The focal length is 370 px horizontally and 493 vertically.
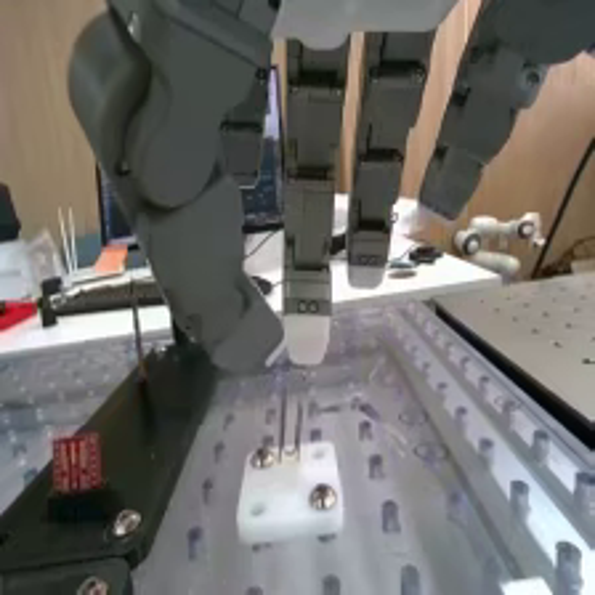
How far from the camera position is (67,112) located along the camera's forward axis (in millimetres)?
2489

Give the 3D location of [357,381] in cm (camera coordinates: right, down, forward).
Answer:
(3.5, 4.0, 22.6)

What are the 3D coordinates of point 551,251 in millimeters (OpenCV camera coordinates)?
(1809, -247, 2613)

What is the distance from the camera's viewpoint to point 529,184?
8.381 feet

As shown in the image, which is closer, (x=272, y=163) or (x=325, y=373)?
(x=325, y=373)

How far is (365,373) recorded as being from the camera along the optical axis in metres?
0.23

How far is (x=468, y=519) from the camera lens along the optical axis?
0.13 meters

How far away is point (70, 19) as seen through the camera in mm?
2426

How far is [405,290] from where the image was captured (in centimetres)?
64.6

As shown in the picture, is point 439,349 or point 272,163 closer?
point 439,349

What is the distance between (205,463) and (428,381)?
0.13 m

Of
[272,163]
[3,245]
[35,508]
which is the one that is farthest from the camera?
[3,245]

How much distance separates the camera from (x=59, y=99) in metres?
2.48

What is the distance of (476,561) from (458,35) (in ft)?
9.18

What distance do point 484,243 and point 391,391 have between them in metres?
2.62

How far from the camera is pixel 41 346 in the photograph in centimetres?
63.7

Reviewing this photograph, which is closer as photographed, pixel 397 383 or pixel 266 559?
pixel 266 559

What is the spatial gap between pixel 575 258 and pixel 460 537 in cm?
316.1

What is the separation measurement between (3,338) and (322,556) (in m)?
0.85

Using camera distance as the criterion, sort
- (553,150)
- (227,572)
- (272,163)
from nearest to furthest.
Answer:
(227,572), (272,163), (553,150)

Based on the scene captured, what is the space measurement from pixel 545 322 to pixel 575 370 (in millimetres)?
71

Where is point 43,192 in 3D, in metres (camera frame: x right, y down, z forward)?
(-1.821, -0.553, 2.551)

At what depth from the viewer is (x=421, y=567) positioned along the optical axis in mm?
114
